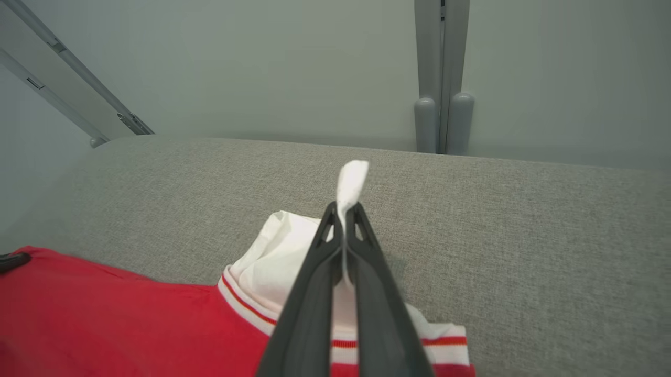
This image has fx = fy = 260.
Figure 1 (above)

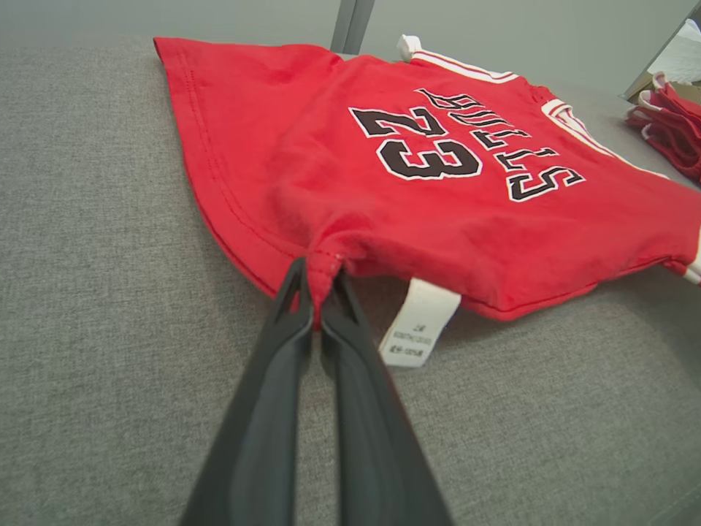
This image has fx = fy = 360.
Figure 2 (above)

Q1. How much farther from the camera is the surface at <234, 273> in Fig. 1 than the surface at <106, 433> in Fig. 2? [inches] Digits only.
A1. 1.9

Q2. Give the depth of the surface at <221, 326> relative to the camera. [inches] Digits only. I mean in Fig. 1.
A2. 5.9

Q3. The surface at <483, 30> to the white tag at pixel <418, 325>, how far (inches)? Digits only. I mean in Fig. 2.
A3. 32.2

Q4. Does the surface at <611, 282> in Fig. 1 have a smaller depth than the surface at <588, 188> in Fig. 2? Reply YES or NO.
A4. YES

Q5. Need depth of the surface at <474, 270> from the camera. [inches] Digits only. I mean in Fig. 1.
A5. 5.9

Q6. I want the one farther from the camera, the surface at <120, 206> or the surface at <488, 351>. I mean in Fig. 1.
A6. surface at <120, 206>

